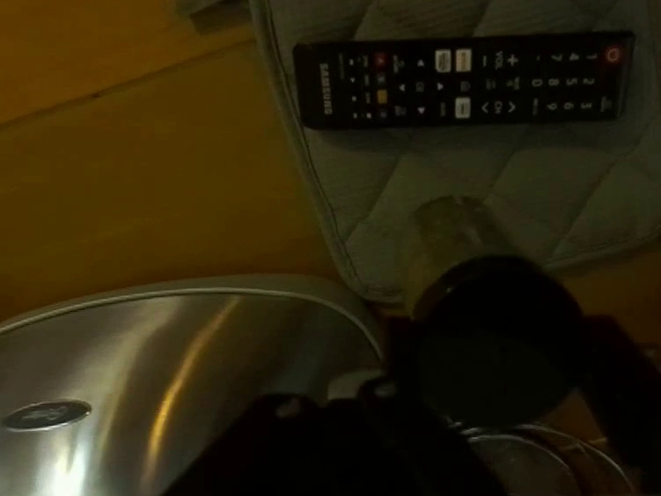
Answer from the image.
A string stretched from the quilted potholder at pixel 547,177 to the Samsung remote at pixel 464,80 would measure 7.8 centimeters.
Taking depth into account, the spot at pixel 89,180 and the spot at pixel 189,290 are 9.5 centimeters apart.
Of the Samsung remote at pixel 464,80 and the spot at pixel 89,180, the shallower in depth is the Samsung remote at pixel 464,80.
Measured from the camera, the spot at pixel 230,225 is 39.9 centimeters away.
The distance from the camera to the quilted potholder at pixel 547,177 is 36.2 centimeters.
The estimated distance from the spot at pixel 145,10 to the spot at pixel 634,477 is 41.8 centimeters.
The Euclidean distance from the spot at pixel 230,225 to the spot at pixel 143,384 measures 12.9 centimeters.
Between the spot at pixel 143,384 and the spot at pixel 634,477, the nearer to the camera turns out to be the spot at pixel 143,384.
